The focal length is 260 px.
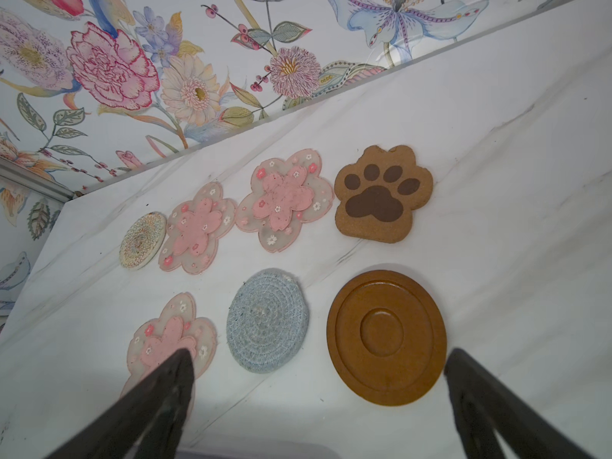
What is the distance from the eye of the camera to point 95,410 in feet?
1.215

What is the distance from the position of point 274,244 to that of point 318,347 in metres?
0.132

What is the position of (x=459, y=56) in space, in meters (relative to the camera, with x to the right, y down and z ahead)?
(0.211, -0.222, 0.334)

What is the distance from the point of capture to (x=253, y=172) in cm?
42.4

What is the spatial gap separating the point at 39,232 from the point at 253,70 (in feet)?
2.318

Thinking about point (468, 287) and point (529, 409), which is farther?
point (468, 287)

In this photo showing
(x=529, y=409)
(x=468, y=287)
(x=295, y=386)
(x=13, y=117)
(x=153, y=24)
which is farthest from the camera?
(x=13, y=117)

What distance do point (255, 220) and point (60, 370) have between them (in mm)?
391

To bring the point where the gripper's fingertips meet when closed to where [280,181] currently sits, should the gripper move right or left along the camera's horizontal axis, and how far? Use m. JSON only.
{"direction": "left", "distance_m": 0.041}

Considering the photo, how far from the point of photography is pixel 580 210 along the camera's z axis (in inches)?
8.47

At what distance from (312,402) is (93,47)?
57.5 centimetres

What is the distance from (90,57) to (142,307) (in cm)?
39.3

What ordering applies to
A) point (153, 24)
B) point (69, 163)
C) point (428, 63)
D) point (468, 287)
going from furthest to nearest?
point (69, 163) > point (153, 24) > point (428, 63) > point (468, 287)

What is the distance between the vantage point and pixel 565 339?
0.192m

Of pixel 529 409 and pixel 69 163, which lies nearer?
pixel 529 409

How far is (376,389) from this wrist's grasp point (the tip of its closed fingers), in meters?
0.166

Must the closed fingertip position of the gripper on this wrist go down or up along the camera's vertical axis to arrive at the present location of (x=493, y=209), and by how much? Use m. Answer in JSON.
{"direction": "up", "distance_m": 0.065}

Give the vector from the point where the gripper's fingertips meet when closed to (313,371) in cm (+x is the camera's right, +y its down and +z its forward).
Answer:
(0.5, 8.8, 16.9)

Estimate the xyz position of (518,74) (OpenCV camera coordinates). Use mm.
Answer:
(253, -173, 287)

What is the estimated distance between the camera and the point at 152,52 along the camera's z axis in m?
0.416

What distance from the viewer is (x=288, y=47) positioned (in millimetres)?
402

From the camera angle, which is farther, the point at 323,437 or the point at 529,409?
the point at 323,437

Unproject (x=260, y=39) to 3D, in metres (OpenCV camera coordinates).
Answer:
(-0.071, -0.280, 0.394)

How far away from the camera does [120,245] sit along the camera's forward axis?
500 millimetres

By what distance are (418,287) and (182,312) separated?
31.3 centimetres

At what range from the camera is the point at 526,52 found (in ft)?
0.961

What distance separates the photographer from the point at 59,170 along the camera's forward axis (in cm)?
66.7
